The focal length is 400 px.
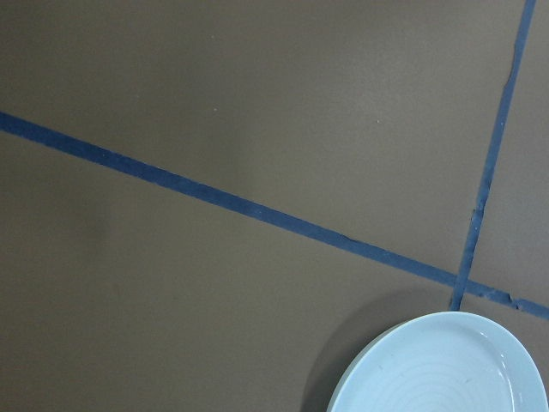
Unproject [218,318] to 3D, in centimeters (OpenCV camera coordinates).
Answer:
(-3.6, 6.9, 25.0)

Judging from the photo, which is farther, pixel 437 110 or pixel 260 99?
pixel 437 110

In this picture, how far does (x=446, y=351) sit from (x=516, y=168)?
155 millimetres

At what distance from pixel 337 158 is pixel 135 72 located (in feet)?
0.458

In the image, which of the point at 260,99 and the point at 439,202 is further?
the point at 439,202

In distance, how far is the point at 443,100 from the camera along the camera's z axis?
0.299 m

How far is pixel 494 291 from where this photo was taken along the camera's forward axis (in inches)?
12.18

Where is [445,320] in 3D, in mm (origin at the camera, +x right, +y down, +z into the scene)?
(120, 79, 280)

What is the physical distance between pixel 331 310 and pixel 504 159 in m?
0.184

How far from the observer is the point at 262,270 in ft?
0.850

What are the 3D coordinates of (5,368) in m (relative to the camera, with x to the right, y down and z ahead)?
(-0.148, 0.088, 0.218)

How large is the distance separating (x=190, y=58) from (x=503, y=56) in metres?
0.244

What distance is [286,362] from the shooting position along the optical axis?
0.862ft

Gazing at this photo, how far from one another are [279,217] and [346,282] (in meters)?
0.067

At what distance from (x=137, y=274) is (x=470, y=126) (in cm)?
26.2

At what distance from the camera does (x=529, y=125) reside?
0.322m

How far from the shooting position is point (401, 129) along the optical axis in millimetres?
289

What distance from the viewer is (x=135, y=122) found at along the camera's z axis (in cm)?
23.9

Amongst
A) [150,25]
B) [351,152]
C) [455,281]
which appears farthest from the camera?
[455,281]

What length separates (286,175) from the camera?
265 mm

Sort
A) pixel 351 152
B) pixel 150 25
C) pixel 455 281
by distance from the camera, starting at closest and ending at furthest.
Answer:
pixel 150 25 → pixel 351 152 → pixel 455 281

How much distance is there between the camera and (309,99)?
0.886ft

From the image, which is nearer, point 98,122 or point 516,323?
point 98,122
